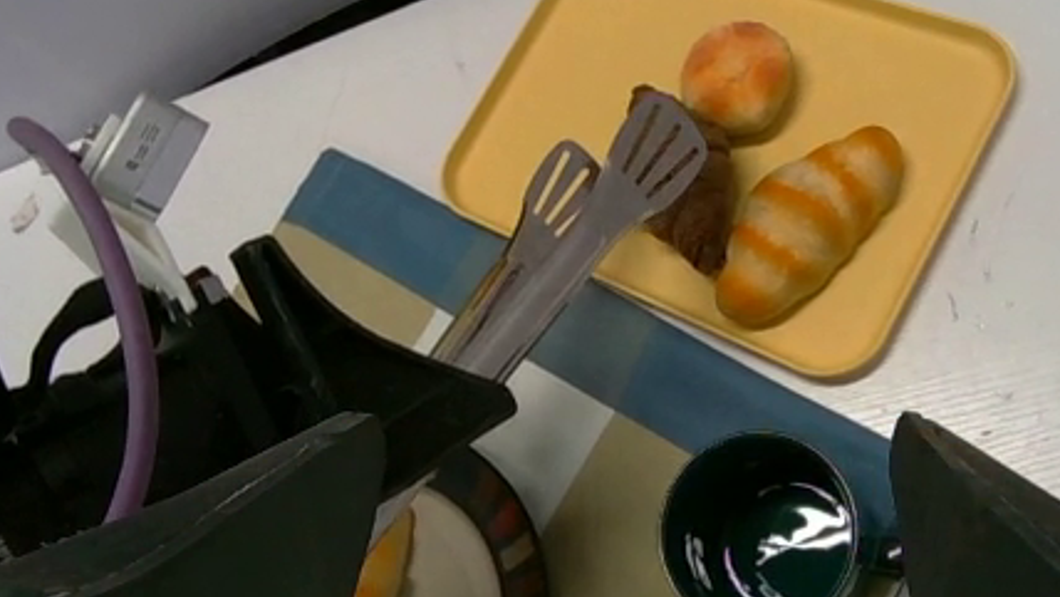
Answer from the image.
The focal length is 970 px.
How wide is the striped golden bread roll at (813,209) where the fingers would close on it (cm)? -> 6.2 cm
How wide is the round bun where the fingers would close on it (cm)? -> 6.2 cm
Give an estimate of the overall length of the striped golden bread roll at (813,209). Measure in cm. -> 13.1 cm
